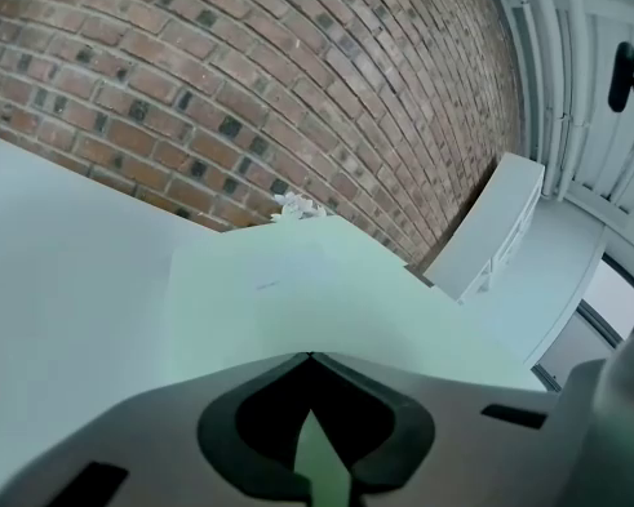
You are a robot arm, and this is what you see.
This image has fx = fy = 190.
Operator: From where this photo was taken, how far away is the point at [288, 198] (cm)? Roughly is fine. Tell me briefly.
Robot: Around 42cm.
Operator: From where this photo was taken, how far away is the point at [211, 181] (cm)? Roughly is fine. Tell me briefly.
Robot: Around 40cm.
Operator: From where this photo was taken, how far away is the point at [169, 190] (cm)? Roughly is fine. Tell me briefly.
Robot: Around 37cm.
